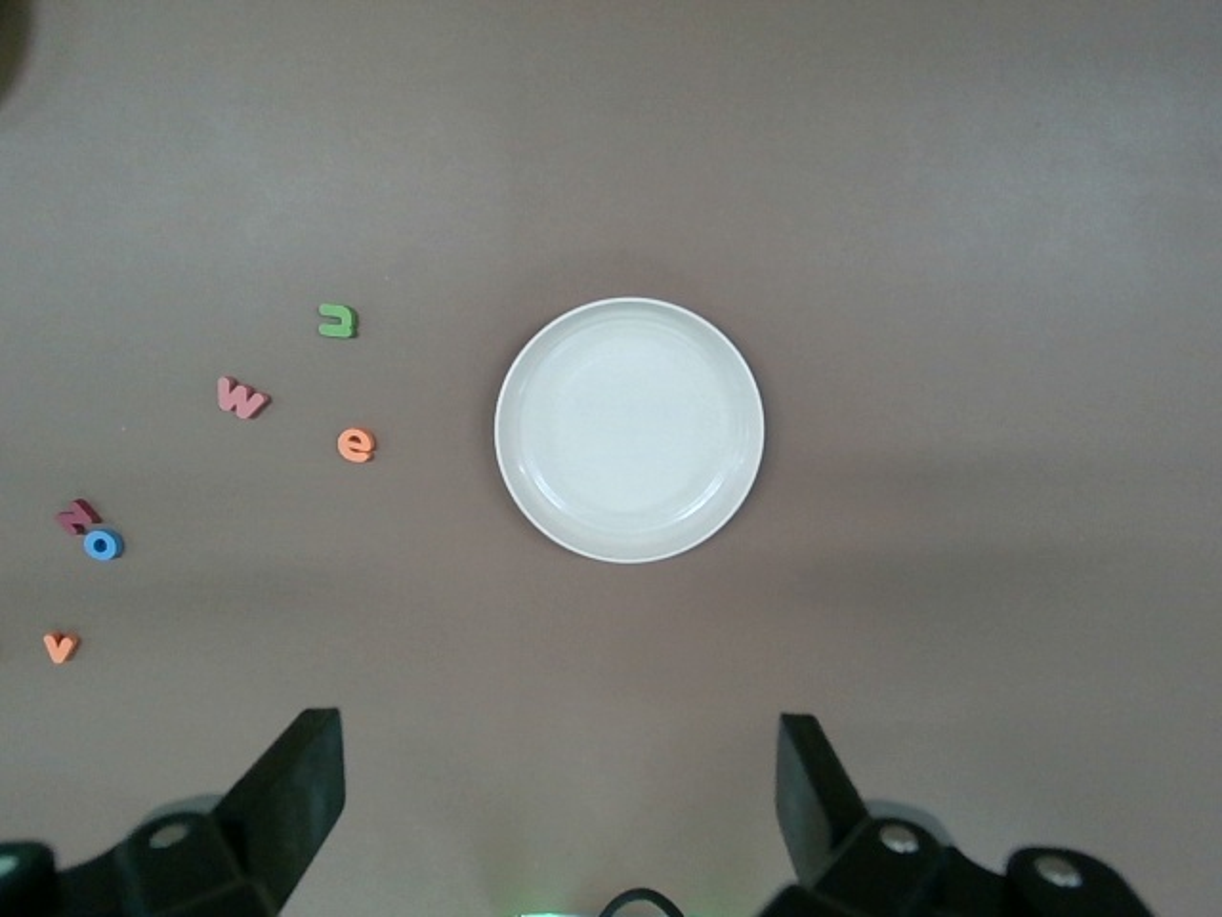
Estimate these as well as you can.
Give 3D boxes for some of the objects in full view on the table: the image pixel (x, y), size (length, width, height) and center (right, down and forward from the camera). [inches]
- white plate: [627, 430], [7.6, 7.6, 0.8], [0.6, -0.7, 22.0] in

